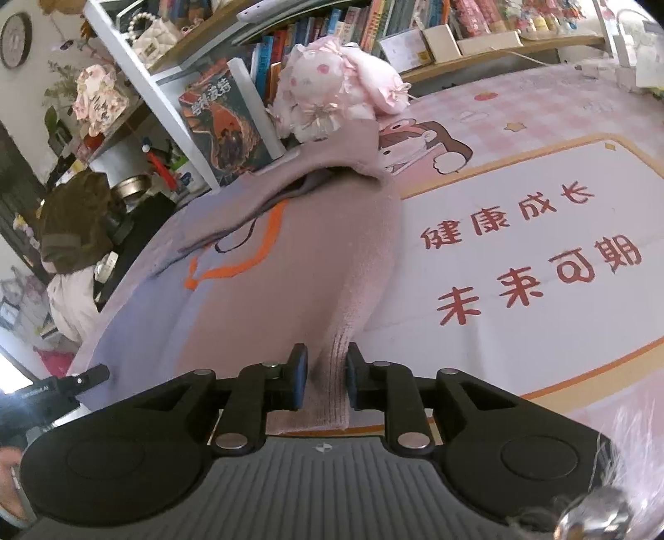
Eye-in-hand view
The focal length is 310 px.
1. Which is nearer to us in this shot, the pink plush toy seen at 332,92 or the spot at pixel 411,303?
spot at pixel 411,303
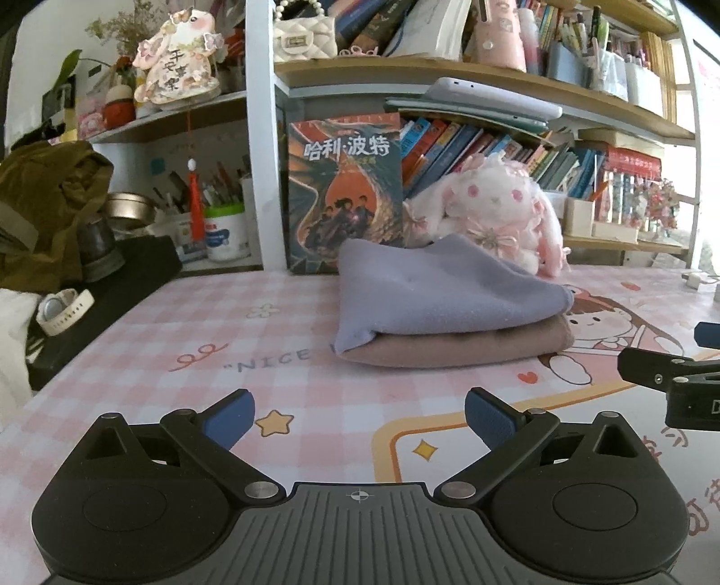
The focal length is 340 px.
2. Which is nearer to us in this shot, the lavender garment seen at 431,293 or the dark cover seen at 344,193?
lavender garment
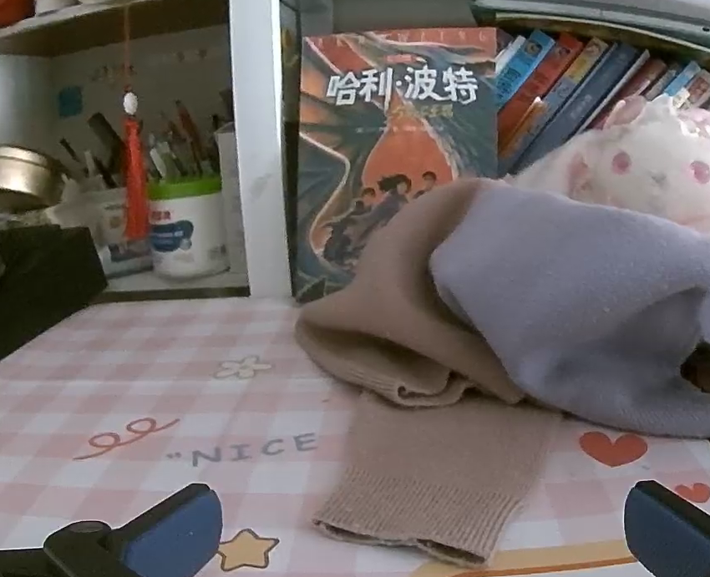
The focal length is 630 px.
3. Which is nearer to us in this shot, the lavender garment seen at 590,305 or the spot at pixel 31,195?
lavender garment seen at 590,305
